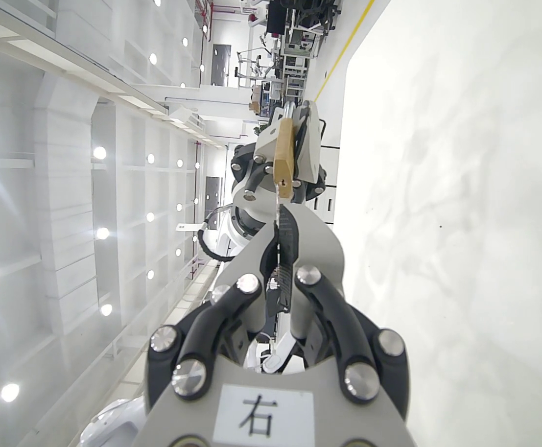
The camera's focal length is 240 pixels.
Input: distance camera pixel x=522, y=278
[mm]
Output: Around 155mm.
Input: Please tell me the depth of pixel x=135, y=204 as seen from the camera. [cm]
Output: About 494.2cm.
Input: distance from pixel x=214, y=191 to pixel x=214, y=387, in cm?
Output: approx 698.7cm
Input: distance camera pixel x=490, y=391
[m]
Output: Roughly 0.171m.
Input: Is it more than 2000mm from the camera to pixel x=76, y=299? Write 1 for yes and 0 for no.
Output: 1
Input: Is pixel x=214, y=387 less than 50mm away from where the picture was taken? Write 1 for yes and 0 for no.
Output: 0
